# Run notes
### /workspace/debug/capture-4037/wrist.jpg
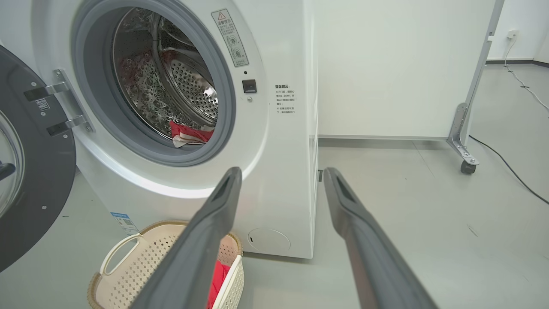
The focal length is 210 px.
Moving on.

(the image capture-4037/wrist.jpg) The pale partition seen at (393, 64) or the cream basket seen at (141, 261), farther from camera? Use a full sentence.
Of the two, the pale partition seen at (393, 64) and the cream basket seen at (141, 261), the farther is the pale partition.
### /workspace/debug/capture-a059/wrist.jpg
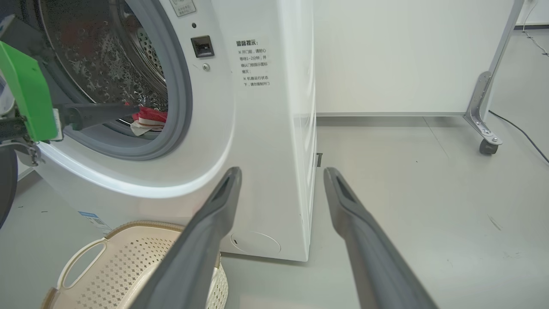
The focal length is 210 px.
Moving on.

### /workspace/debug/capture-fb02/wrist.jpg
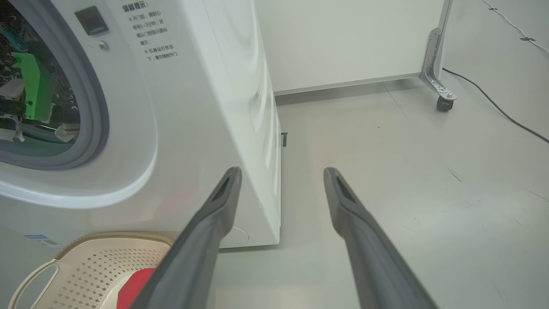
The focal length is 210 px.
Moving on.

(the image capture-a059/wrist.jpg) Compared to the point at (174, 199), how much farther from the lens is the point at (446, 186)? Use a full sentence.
Behind the point at (174, 199), at a greater camera distance, sits the point at (446, 186), by 20.3 cm.
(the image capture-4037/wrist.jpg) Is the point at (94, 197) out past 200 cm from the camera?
No.
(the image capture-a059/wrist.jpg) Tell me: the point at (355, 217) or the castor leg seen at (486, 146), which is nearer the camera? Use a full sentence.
Of the point at (355, 217) and the castor leg seen at (486, 146), nearest the camera position is the point at (355, 217).
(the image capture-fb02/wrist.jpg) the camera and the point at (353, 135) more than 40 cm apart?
Yes.
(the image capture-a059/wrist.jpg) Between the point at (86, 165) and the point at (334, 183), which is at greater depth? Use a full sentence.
Between the point at (86, 165) and the point at (334, 183), the one lying at greater depth is the point at (86, 165).
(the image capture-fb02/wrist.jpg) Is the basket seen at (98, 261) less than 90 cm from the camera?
Yes.
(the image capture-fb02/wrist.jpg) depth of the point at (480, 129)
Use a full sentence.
Measured from the camera, the point at (480, 129) is 60.5 cm away.
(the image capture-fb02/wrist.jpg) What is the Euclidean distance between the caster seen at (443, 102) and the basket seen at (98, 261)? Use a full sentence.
The Euclidean distance from the caster seen at (443, 102) to the basket seen at (98, 261) measures 105.6 cm.
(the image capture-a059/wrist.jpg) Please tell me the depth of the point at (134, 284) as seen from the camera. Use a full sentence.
The point at (134, 284) sits 48.5 cm from the camera.
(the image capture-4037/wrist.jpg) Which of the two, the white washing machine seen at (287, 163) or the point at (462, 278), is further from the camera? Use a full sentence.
When the white washing machine seen at (287, 163) and the point at (462, 278) are compared by camera distance, the farther is the point at (462, 278).
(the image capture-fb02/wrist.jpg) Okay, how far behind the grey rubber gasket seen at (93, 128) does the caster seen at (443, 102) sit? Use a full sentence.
The additional distance from the camera to the caster seen at (443, 102), beyond the grey rubber gasket seen at (93, 128), is 41.0 cm.
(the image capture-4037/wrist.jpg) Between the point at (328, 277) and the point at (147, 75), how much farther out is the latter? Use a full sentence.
With the point at (328, 277) set to zero depth, the point at (147, 75) sits at 15.9 cm.
